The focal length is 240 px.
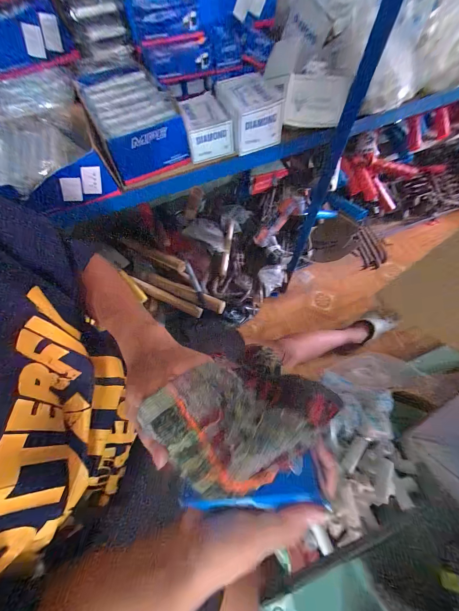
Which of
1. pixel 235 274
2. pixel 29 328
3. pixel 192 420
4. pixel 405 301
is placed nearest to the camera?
pixel 192 420

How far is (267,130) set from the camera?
46.1 cm

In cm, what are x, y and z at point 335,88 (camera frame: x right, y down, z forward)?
(19.7, -40.4, 44.1)

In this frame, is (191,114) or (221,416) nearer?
(221,416)

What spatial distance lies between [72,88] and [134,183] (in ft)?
0.685

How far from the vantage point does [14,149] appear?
395mm

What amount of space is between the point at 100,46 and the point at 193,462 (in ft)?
2.456

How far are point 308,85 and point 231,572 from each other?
0.684 m

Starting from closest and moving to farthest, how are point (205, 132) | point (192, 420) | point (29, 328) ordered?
point (192, 420) < point (29, 328) < point (205, 132)

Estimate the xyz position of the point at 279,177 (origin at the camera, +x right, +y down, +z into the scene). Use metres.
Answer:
(0.223, -0.569, 1.054)

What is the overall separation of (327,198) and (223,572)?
0.976 metres

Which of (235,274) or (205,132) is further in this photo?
(235,274)

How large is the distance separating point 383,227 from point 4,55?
4.459 feet

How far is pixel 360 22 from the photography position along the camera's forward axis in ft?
1.625

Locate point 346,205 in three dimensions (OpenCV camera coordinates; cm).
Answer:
(43.5, -37.5, 88.5)

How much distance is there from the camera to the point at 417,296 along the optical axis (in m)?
1.072

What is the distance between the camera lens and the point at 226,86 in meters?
0.436

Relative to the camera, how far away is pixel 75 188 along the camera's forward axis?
1.300 feet

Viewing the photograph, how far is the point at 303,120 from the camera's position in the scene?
0.470 meters

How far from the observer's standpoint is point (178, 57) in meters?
0.465

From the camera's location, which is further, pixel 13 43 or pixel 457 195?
pixel 457 195

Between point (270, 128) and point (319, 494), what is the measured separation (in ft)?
1.832

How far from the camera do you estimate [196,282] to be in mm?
933
